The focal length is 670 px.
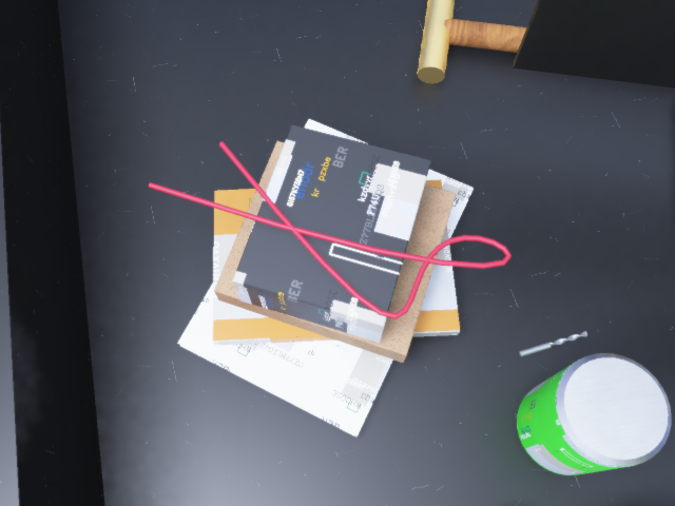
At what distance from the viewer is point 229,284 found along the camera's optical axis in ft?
1.783

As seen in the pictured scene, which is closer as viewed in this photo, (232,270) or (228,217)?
(232,270)

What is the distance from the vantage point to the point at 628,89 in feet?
2.216

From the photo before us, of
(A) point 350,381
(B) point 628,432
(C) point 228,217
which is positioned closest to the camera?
(B) point 628,432

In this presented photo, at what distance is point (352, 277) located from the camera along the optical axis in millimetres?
493

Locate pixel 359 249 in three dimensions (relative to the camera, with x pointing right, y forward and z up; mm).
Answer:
(16, 502, 3)

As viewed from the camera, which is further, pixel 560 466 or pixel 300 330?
pixel 300 330

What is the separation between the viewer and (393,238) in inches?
19.88

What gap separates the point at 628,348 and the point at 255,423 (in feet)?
1.044

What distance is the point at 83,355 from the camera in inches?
21.74

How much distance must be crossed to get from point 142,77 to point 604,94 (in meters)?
0.459

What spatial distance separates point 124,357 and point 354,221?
0.773ft

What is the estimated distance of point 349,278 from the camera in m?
0.493

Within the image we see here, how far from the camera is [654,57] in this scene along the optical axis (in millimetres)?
520

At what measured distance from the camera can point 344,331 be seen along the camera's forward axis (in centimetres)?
52.7

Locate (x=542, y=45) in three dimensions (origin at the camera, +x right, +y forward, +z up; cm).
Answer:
(15.6, 52.5, 15.8)

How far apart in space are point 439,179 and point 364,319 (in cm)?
18.6
